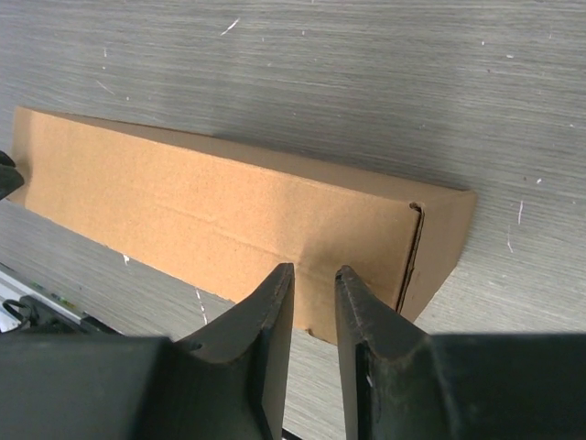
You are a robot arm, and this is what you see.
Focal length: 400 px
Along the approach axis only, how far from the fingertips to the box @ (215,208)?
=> 0.036 meters
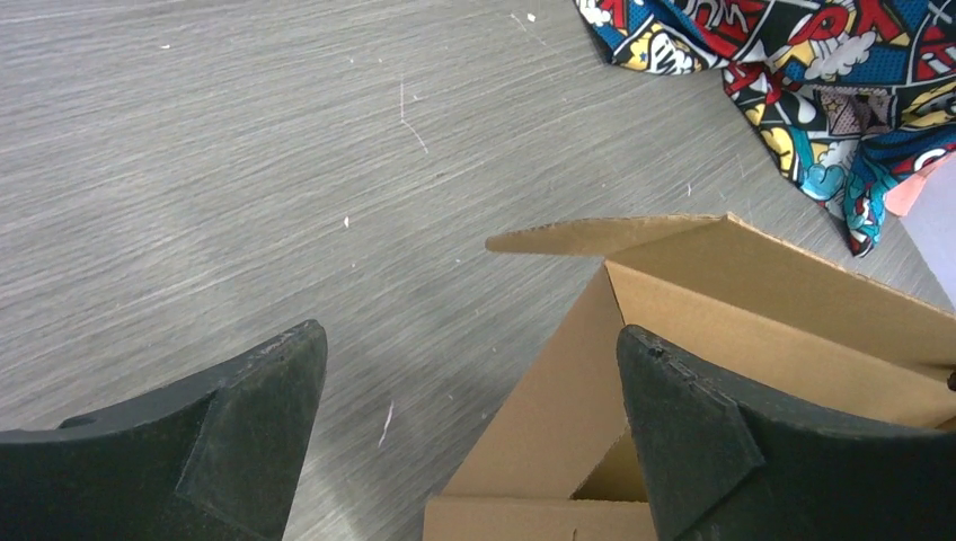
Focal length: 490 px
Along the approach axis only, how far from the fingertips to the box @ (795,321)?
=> 0.023 meters
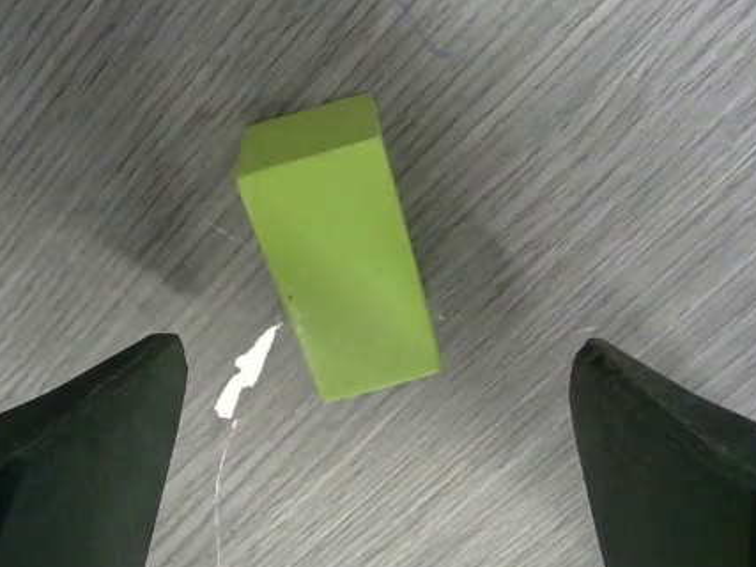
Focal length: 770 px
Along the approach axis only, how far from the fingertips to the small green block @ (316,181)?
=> 0.008 meters
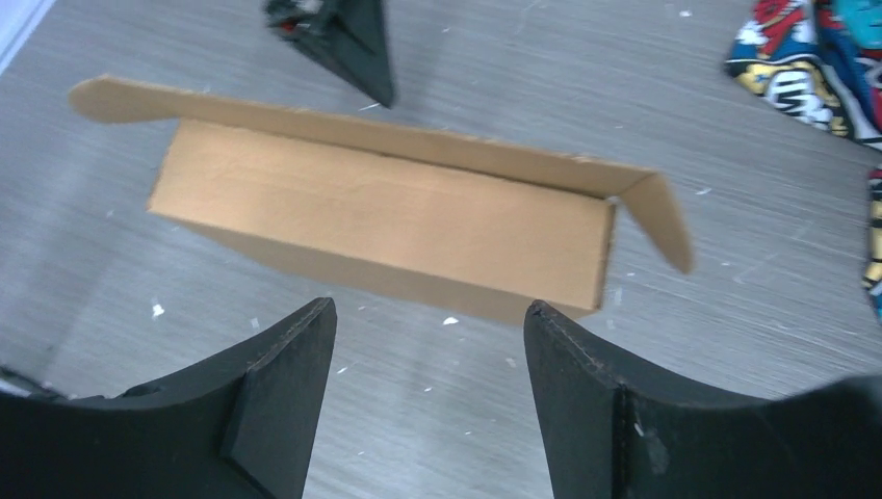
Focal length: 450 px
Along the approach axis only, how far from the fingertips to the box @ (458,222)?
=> 0.086 meters
